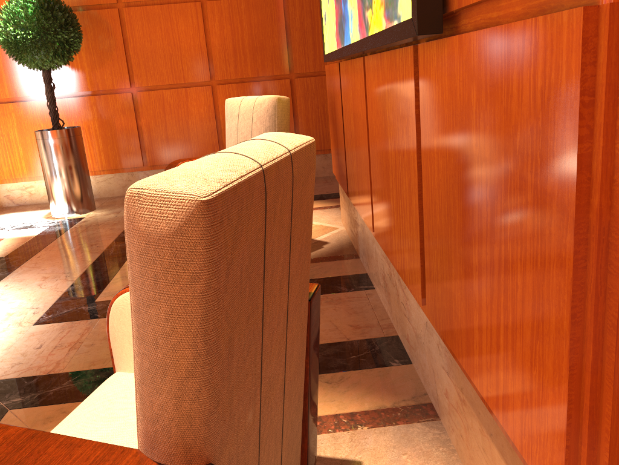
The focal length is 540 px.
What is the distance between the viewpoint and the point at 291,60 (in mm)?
5438

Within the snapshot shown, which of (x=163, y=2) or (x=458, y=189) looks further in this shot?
(x=163, y=2)

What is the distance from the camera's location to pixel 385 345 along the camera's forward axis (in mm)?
2142

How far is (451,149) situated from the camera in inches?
47.1

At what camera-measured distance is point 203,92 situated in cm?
543

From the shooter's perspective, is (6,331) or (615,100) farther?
(6,331)

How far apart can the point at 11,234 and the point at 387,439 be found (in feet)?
12.9

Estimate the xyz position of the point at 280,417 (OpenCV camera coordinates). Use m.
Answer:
(-0.06, 0.41, 1.07)

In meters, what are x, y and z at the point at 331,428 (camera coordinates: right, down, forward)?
(0.07, 0.68, 1.67)

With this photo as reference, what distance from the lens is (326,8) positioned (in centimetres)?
273

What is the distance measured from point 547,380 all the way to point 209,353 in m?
0.53

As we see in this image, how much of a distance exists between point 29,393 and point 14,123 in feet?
13.7

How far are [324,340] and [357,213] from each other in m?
1.02

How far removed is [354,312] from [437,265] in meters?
1.12

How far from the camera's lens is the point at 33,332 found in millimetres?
2542

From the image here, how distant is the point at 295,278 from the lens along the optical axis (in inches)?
41.6

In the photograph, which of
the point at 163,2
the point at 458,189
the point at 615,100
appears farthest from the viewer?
the point at 163,2

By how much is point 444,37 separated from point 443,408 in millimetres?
1074

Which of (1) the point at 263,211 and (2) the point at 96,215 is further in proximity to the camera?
(2) the point at 96,215

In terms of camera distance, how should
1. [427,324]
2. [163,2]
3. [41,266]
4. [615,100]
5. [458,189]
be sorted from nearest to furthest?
[615,100]
[458,189]
[427,324]
[41,266]
[163,2]

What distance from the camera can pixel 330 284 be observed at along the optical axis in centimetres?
280

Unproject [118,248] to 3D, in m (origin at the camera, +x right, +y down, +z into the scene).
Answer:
(-1.35, 0.26, 3.77)

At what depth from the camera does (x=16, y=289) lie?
10.3ft
